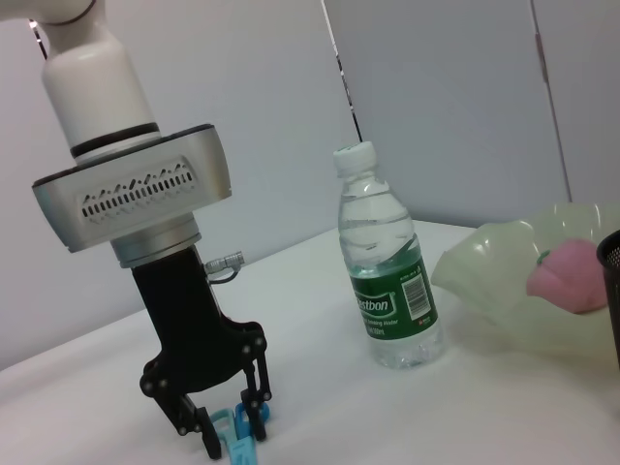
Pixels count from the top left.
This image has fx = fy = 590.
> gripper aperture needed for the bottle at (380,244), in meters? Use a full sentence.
To grasp the bottle at (380,244), the gripper must open about 0.06 m.
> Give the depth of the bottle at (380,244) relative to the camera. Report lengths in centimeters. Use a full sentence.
The camera is separated from the bottle at (380,244) by 44 cm.
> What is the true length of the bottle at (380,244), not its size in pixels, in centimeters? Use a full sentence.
Measured along its longest side, the bottle at (380,244) is about 18 cm.
